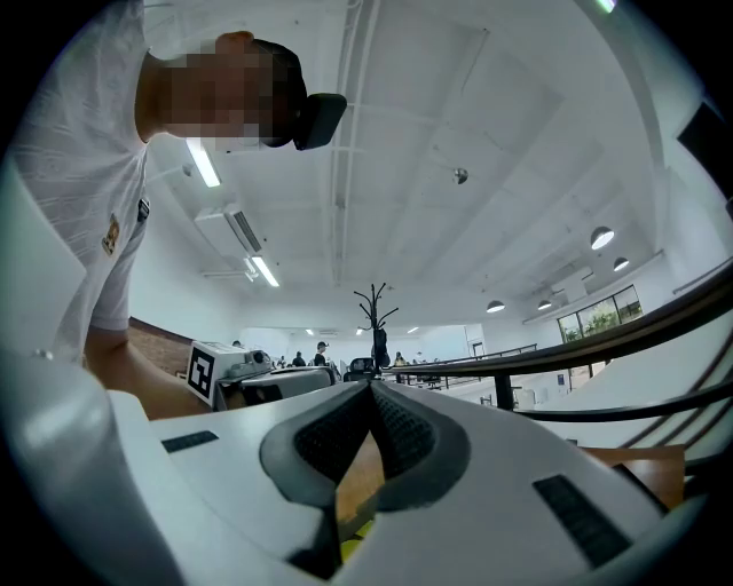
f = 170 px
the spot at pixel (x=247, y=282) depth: 4.58 metres.
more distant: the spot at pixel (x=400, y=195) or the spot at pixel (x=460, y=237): The spot at pixel (x=460, y=237).
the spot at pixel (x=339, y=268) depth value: 4.48 metres.
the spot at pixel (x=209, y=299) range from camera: 3.45 metres.
